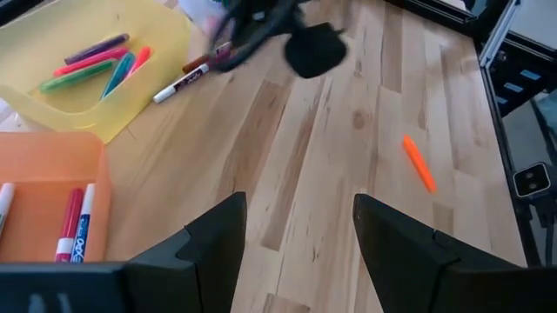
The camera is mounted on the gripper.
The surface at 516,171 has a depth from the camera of 42.1 cm.
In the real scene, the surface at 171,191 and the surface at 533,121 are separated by 270.0 cm, point to point.
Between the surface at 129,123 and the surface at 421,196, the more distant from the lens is the surface at 421,196.
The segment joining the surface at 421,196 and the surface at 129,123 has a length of 37.3 cm.
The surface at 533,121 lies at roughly 208.1 cm from the camera.
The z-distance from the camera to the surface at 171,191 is 29.1 cm.
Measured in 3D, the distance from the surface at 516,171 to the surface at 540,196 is 5.4 cm.
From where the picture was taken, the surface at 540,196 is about 37.7 cm away.
